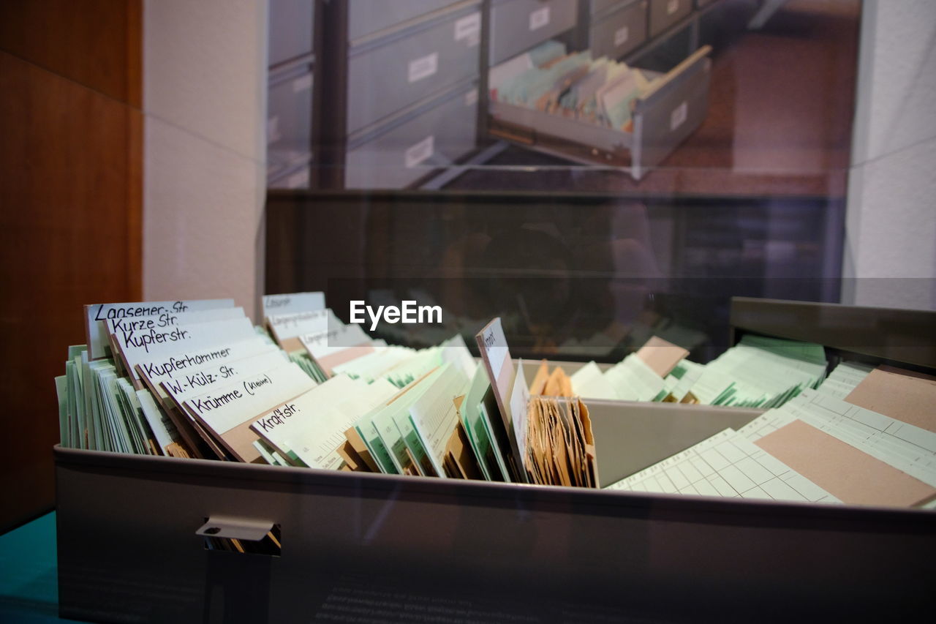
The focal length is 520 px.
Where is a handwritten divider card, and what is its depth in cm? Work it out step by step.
Position in the image: (131, 312)
Endpoints: (86, 331), (232, 299)
Span in the image = sqrt((232 - 86)**2 + (331 - 299)**2) = 149 px
Real span ~ 14.0 cm
Depth = focal length * real span / span in the image = 520 * 14.0 / 149 = 48.9 cm
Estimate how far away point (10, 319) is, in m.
0.64
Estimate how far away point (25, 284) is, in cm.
65.0
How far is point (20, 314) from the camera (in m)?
0.64
